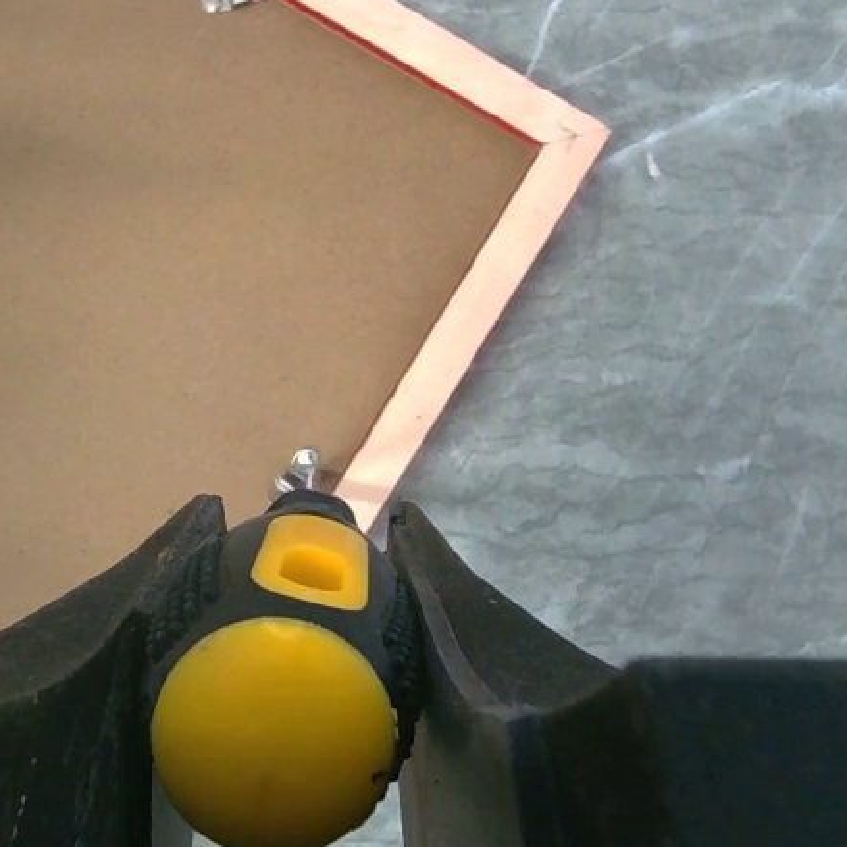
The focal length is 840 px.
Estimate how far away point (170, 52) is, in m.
0.27
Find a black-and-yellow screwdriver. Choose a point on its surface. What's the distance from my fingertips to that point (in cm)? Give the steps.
Where the fingertips would meet: pixel (304, 517), depth ≈ 14.9 cm
Black-and-yellow screwdriver: pixel (283, 626), depth ≈ 9.0 cm
Ahead = object depth − fingertip depth = 9.0 − 14.9 = -5.9 cm
Right of the fingertips ≈ 0.0 cm
Down from the fingertips ≈ 0.4 cm
Distance = √(ahead² + right² + down²) = √((-5.9)² + 0.0² + 0.4²) = 5.9 cm
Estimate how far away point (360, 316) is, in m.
0.27
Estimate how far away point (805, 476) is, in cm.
27.3
